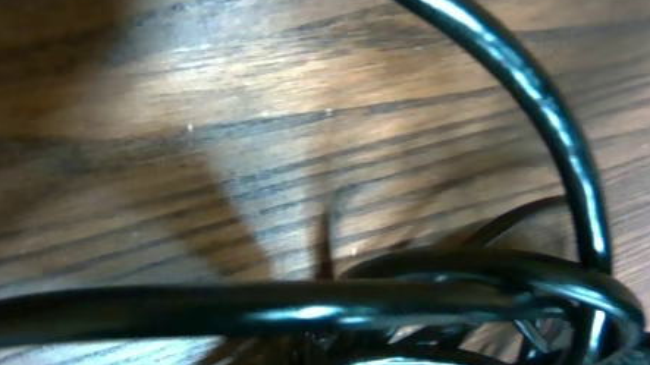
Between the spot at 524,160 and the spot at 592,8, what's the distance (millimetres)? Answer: 35 mm
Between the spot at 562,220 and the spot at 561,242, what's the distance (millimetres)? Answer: 10 mm
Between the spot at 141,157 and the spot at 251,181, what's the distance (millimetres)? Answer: 19 mm
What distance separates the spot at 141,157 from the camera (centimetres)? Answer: 7.2 cm
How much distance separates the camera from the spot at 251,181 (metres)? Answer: 0.083 m
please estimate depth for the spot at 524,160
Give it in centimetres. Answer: 11.7 cm
